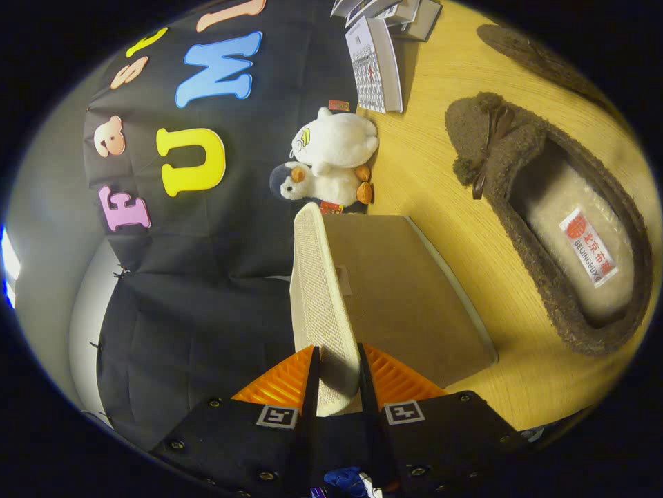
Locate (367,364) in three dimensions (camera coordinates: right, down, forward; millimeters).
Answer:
(19, 70, 106)

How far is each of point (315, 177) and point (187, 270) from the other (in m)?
1.017

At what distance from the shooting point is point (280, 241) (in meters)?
1.008

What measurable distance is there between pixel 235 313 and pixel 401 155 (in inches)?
36.64

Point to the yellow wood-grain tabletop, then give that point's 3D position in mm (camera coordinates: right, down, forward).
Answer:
(439, 193), at (144, -87, 271)

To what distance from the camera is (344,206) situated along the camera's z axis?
0.490m

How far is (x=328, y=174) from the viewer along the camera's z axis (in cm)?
45.5

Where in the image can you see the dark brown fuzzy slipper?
(550, 222)

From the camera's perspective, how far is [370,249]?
0.253 metres

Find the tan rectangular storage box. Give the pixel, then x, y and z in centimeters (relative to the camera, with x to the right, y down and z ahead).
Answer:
(401, 297), at (6.7, 5.3, 20.5)

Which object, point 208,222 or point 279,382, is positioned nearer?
point 279,382

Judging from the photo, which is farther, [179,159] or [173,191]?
[173,191]

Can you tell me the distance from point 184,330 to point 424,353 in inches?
39.31

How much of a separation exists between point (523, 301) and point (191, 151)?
0.995 m

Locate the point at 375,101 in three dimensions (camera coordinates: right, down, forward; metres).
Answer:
(0.076, -0.304, 0.318)

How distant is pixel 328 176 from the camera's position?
1.499 ft

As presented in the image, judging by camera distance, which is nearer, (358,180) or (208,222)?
(358,180)

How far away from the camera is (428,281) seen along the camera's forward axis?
0.230 m

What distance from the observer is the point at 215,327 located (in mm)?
828

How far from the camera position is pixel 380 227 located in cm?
29.0
